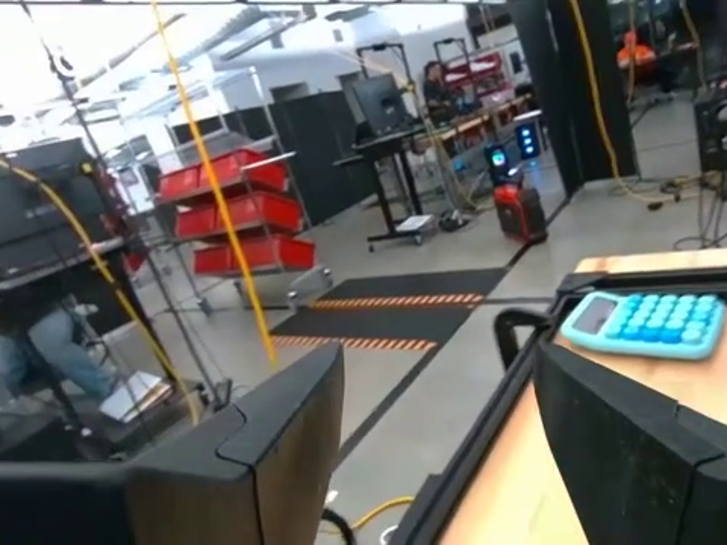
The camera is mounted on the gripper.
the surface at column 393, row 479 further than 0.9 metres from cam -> Yes
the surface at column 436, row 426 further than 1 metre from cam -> Yes
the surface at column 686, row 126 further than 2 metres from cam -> Yes
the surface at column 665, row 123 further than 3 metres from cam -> Yes
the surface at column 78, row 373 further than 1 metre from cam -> Yes
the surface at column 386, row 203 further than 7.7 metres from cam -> No
